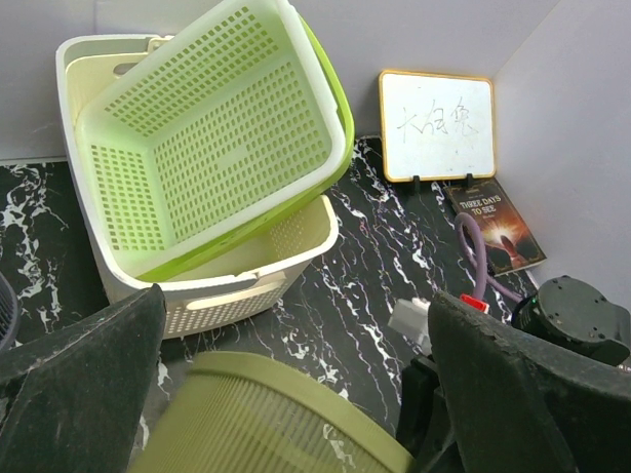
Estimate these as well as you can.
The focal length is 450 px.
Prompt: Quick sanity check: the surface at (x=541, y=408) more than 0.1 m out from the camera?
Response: Nope

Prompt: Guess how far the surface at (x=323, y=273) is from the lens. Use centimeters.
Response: I'd estimate 72.8 cm.

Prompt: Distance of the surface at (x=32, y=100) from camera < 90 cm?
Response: Yep

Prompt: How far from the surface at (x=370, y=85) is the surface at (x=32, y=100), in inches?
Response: It's about 22.7 in.

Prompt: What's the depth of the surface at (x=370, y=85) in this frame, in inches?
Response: The camera is 34.1 in from the surface at (x=370, y=85).

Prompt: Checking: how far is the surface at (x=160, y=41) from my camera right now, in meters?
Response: 0.593 m.

